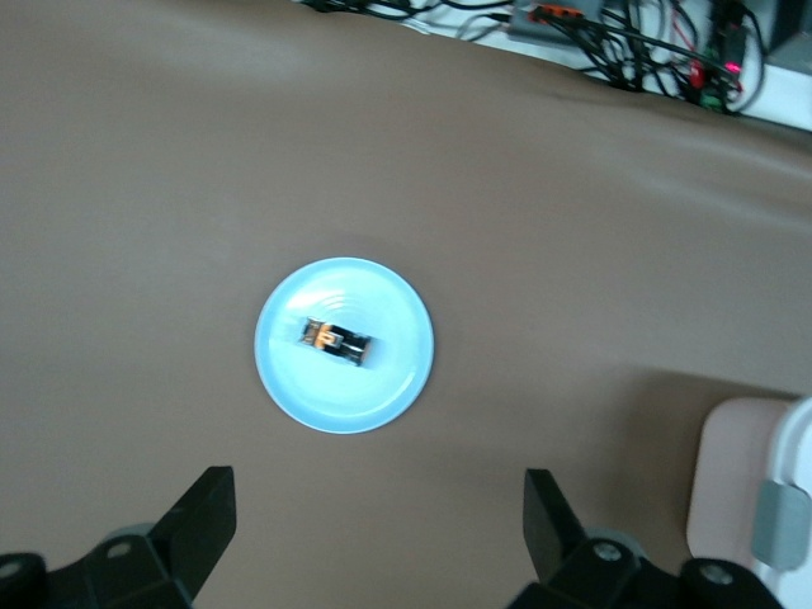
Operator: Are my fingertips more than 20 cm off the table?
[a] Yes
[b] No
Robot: a
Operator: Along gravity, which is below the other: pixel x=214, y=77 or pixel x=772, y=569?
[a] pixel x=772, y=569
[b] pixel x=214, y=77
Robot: b
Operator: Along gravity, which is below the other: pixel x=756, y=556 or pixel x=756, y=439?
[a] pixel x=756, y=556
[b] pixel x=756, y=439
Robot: b
